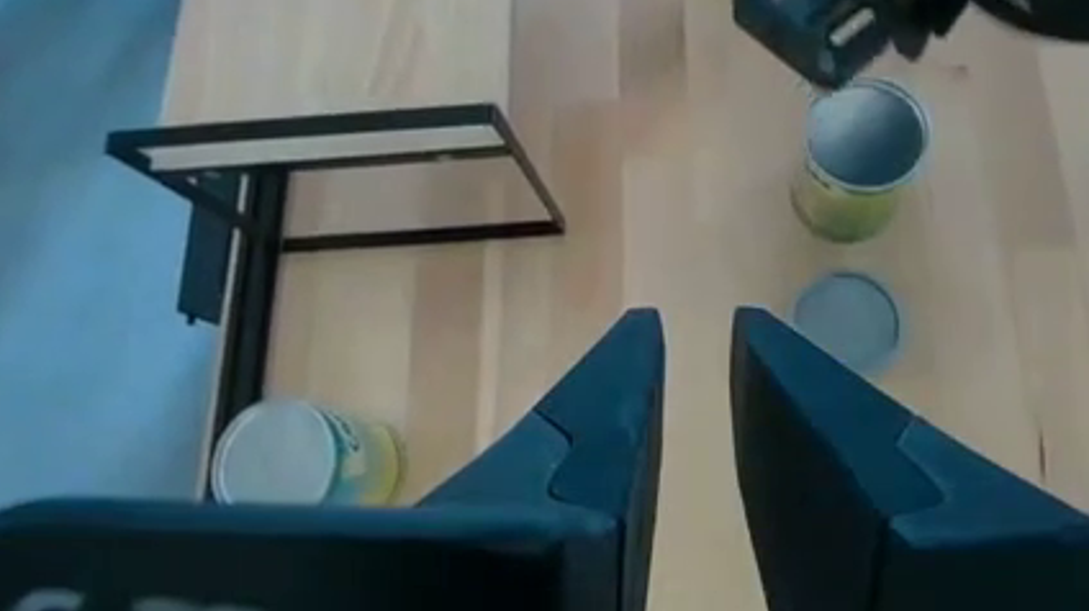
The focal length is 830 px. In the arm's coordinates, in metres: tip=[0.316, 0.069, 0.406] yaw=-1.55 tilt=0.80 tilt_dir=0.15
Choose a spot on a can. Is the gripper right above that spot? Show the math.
Can: pixel (866, 121)
Where the gripper would land: (729, 534)
Offset right in the picture ≈ 0.087 m
Offset up in the picture ≈ 0.203 m
Picture right, in the arm's axes = (cos(yaw), sin(yaw)) = (cos(-1.55), sin(-1.55)) = (0.021, -1.000)
Picture up, in the arm's axes = (-sin(yaw), cos(yaw)) = (1.000, 0.021)
Move = offset right * picture right + offset up * picture up = 0.087 * (0.021, -1.000) + 0.203 * (1.000, 0.021) = (0.205, -0.083) m
New position = tip + move = (0.316, 0.069) + (0.205, -0.083) = (0.521, -0.014) m
Distance to move = sqrt(0.205^2 + (-0.083)^2) = 0.221 m
Lined up (within 0.02 m)? 0.221 >= 0.02, so no
